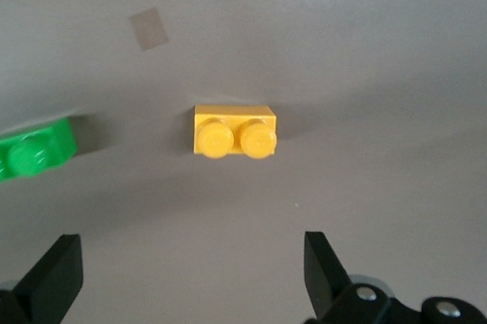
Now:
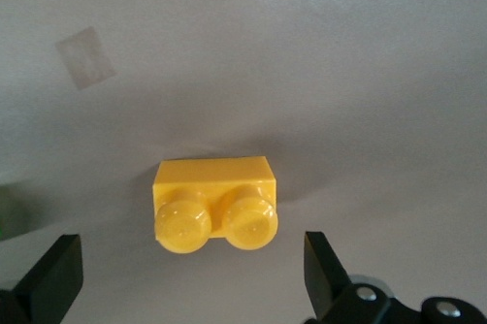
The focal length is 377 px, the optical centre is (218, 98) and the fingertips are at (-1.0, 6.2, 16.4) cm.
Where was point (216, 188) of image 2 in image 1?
[236, 119]
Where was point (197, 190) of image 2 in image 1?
[223, 119]
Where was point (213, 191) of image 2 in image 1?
[234, 121]
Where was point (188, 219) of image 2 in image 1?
[219, 134]
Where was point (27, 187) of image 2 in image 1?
[100, 117]
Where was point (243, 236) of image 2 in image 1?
[253, 148]
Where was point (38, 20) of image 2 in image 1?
[117, 0]
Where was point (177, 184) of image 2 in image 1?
[210, 115]
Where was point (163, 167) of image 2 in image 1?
[198, 107]
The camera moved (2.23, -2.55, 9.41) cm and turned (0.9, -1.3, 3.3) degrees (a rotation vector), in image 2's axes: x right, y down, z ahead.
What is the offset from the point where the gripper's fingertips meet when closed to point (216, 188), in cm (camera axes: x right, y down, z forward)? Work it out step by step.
Same point in image 1: (236, 119)
Lens distortion: small
With the camera's turn undone = (236, 119) rotated by (-0.9, 1.3, -3.3) degrees = (246, 124)
Disparity in y = 124 - 188 = -64 px
Pixels from centre = 124 - 98 = 26 px
Depth = (focal length * move down - pixels from centre * move ahead) / disparity = (377 * (-2.55) - 26 * 9.41) / (-64) = (-961.35 - 244.66) / (-64) = -1206.01 / (-64) = 18.8 cm
Right of the camera = (x - centre x) * depth / focal length = (216 - 218) * 18.8 / 377 = -0.1 cm
Down from the camera = (y - centre y) * depth / focal length = (188 - 98) * 18.8 / 377 = 4.5 cm
Offset = (right, down, depth) - fingertips = (-0.1, 4.5, 18.8) - (-1.0, 6.2, 16.4) = (0.9, -1.7, 2.4) cm
Between the fingers? no
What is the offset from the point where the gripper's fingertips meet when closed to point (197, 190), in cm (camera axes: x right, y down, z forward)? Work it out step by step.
Same point in image 1: (223, 119)
Lens distortion: small
With the camera's turn undone = (223, 119) rotated by (-0.9, 1.3, -3.3) degrees = (233, 124)
Disparity in y = 124 - 190 = -66 px
Pixels from centre = 124 - 98 = 26 px
Depth = (focal length * move down - pixels from centre * move ahead) / disparity = (377 * (-2.55) - 26 * 9.41) / (-66) = (-961.35 - 244.66) / (-66) = -1206.01 / (-66) = 18.3 cm
Right of the camera = (x - centre x) * depth / focal length = (197 - 218) * 18.3 / 377 = -1.0 cm
Down from the camera = (y - centre y) * depth / focal length = (190 - 98) * 18.3 / 377 = 4.5 cm
Offset = (right, down, depth) - fingertips = (-1.0, 4.5, 18.3) - (-1.0, 6.2, 16.4) = (0.0, -1.7, 1.9) cm
Between the fingers? no
